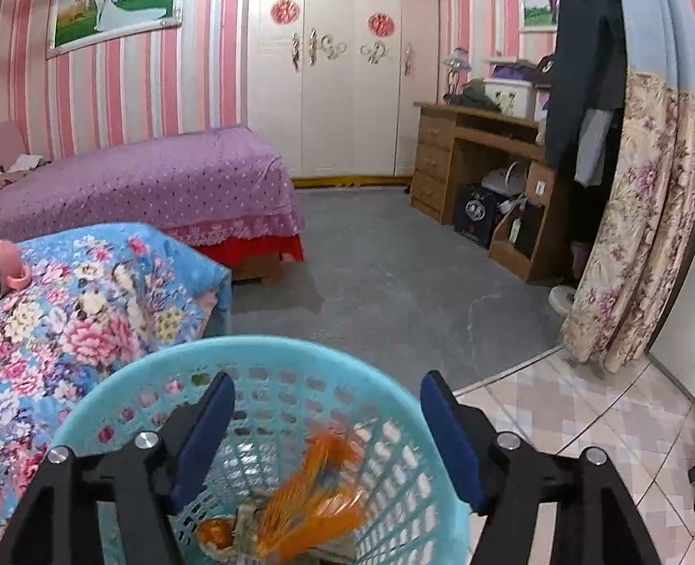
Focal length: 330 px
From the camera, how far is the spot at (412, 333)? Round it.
From the lens, the spot at (412, 333) is about 106 cm away.
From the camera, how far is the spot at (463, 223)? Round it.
From the lens, the spot at (463, 223) is about 182 cm away.
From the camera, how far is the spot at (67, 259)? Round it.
From the lens, the spot at (67, 259) is about 32 cm away.
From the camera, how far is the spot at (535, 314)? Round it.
From the lens, the spot at (535, 314) is about 118 cm away.
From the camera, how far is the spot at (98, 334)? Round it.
From the lens, the spot at (98, 334) is about 24 cm away.
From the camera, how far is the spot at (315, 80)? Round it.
From the lens, the spot at (315, 80) is about 207 cm away.
